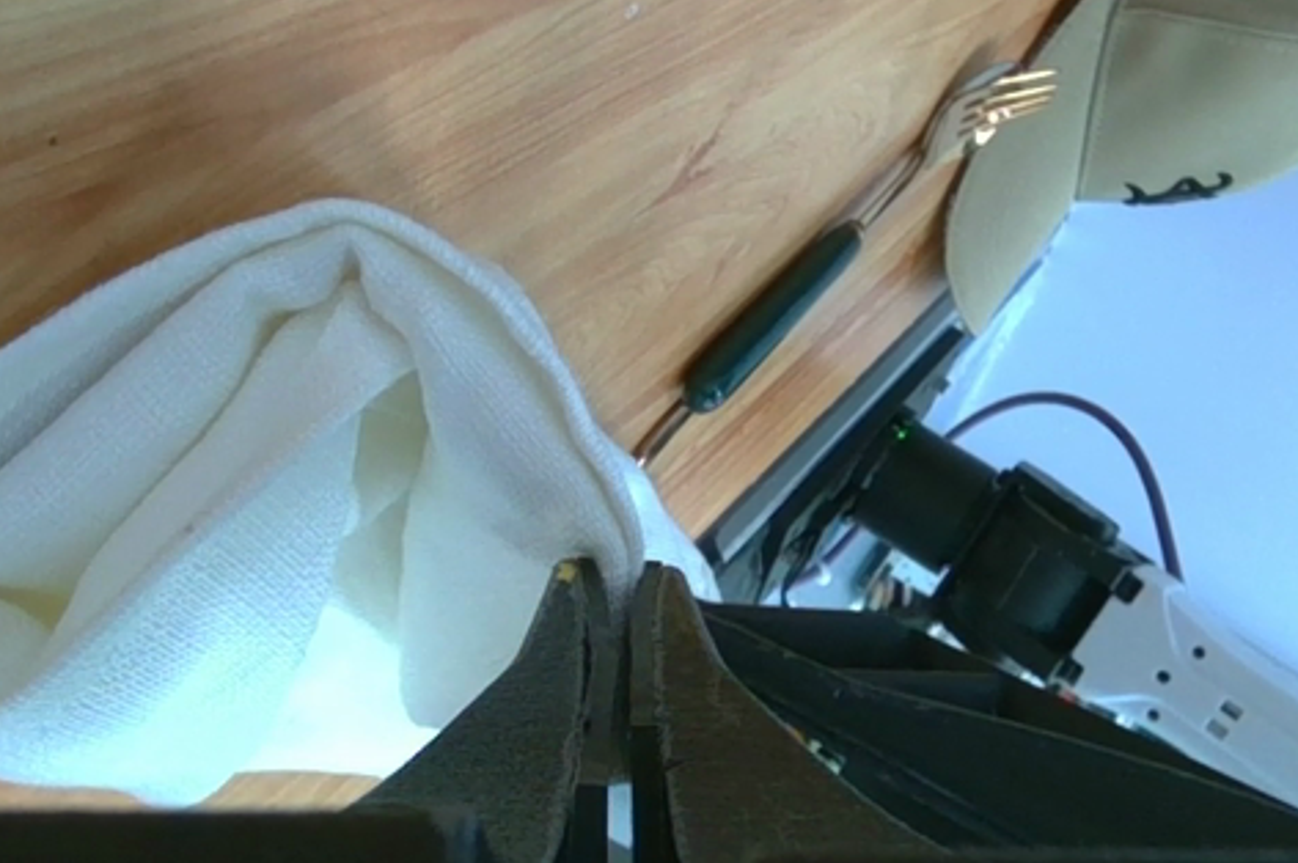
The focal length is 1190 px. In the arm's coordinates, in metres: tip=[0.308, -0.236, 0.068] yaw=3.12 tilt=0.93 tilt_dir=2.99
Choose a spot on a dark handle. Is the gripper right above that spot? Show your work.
Dark handle: pixel (754, 331)
Spot straight below the gripper: (485, 490)
Error right in the picture ≈ 0.139 m
Error up in the picture ≈ -0.129 m (measured in the arm's xy plane; from this camera angle, the point appears above the landing spot)
Picture right, in the arm's axes = (cos(yaw), sin(yaw)) = (cos(3.12), sin(3.12)) = (-1.000, 0.022)
Picture up, in the arm's axes = (-sin(yaw), cos(yaw)) = (-0.022, -1.000)
Move = error right × picture right + error up × picture up = 0.139 × (-1.000, 0.022) + (-0.129) × (-0.022, -1.000) = (-0.136, 0.132) m
New position = tip + move = (0.308, -0.236) + (-0.136, 0.132) = (0.172, -0.104) m
Length of the move = √((-0.136)² + 0.132²) = 0.190 m
Lined up (within 0.02 m)? 0.190 ≥ 0.02, so no
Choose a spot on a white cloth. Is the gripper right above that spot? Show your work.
White cloth: pixel (276, 471)
Spot straight below the gripper: (485, 490)
Error right in the picture ≈ -0.019 m
Error up in the picture ≈ 0.017 m
Picture right, in the arm's axes = (cos(yaw), sin(yaw)) = (cos(3.12), sin(3.12)) = (-1.000, 0.022)
Picture up, in the arm's axes = (-sin(yaw), cos(yaw)) = (-0.022, -1.000)
Move = error right × picture right + error up × picture up = -0.019 × (-1.000, 0.022) + 0.017 × (-0.022, -1.000) = (0.019, -0.017) m
New position = tip + move = (0.308, -0.236) + (0.019, -0.017) = (0.327, -0.253) m
Length of the move = √(0.019² + (-0.017)²) = 0.025 m
Lined up (within 0.02 m)? 0.025 ≥ 0.02, so no
